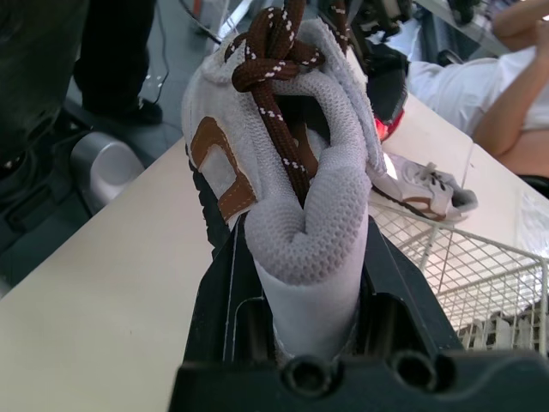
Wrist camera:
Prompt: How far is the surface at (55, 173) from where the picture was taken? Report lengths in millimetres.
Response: Estimated at 422mm.

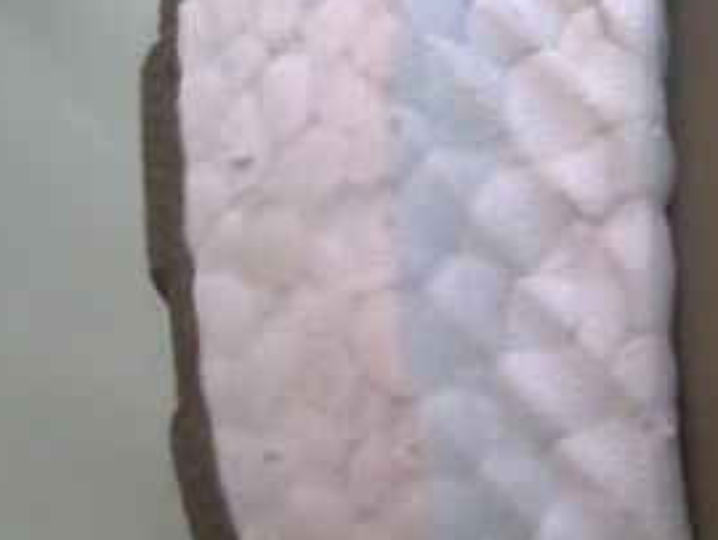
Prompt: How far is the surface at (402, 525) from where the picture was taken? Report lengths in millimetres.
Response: Estimated at 52mm.

